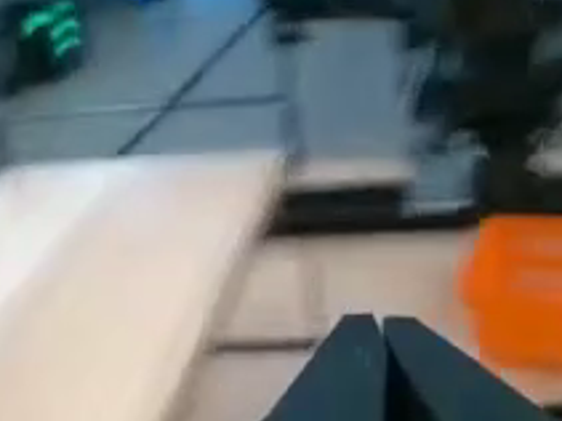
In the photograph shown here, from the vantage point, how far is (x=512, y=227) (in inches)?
24.36

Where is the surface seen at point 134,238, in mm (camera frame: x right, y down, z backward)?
(-77, 15, -459)

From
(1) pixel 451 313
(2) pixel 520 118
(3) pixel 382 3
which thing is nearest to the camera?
(1) pixel 451 313

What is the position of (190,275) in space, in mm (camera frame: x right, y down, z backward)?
(-43, 31, -410)

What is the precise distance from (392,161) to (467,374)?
789mm

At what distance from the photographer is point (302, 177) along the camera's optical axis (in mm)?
862

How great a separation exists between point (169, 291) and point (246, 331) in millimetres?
249

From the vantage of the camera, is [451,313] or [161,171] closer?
[161,171]

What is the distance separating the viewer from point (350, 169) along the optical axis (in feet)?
2.851

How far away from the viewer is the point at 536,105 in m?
0.676

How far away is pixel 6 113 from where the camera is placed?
4.225 meters

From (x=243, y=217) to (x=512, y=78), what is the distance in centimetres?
30.1

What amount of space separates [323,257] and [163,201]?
0.837 ft

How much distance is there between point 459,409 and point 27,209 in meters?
0.468

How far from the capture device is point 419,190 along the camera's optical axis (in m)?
0.776

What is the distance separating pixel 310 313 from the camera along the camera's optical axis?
64.9cm

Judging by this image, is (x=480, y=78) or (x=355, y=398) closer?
(x=355, y=398)

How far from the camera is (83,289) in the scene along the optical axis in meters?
0.410

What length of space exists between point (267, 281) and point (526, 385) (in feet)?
0.793

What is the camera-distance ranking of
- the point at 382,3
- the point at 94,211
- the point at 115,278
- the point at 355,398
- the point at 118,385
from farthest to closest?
the point at 382,3 → the point at 94,211 → the point at 115,278 → the point at 118,385 → the point at 355,398

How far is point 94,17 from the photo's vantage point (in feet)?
16.910

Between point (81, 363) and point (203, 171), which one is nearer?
point (81, 363)

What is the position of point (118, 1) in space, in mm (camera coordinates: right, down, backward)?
(-967, -1246, -5135)
